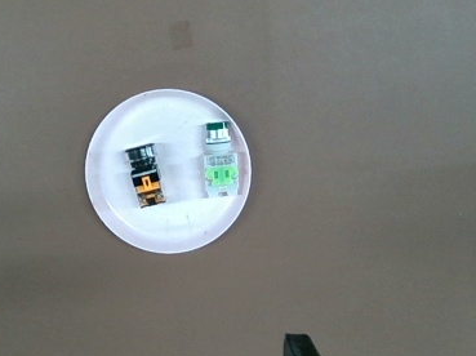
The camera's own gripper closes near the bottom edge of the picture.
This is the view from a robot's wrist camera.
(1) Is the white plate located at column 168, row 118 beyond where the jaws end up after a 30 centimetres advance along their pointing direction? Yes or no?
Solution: yes
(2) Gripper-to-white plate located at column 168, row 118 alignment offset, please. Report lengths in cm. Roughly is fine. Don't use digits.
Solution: right by one centimetre; up by seven centimetres
